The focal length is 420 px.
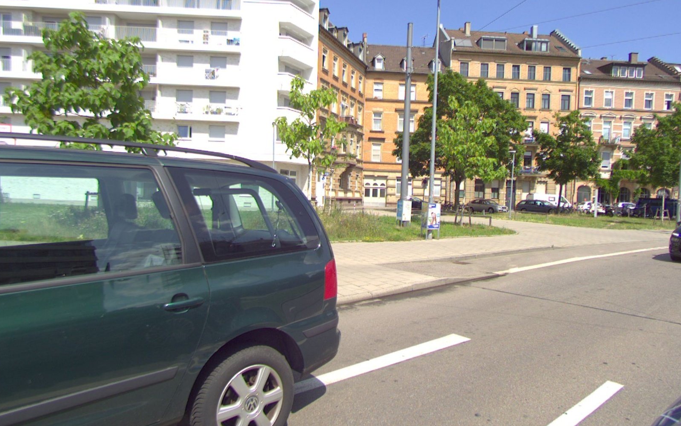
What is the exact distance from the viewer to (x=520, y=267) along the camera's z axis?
33.8ft

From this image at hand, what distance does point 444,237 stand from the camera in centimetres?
1544

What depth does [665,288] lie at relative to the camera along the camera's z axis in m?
7.96

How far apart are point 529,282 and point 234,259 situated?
6.47m

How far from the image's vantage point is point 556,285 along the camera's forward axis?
8.14m

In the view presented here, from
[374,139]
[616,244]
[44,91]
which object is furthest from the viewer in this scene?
[374,139]

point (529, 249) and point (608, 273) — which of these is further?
point (529, 249)

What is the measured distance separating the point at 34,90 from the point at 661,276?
52.5 ft

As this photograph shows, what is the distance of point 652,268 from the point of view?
411 inches

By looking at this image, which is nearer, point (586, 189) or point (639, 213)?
point (639, 213)

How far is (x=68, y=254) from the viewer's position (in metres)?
3.21

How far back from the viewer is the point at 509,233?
61.1ft

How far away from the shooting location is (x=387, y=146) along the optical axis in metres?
50.7

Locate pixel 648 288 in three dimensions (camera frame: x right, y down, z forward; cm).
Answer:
(568, 134, 788)

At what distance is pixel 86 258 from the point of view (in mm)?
3310

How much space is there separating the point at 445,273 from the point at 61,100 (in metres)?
10.2

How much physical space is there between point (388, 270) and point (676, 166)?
30.4m

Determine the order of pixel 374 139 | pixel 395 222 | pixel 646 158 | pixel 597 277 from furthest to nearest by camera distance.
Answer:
pixel 374 139 → pixel 646 158 → pixel 395 222 → pixel 597 277

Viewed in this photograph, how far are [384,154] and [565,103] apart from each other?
81.7 feet

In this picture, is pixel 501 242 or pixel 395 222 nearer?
pixel 501 242

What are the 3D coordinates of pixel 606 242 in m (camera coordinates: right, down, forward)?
(10.83, 1.15, 17.30)

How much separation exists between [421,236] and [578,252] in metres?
4.99

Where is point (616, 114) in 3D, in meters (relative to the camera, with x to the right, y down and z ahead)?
(33.90, -11.66, 52.07)
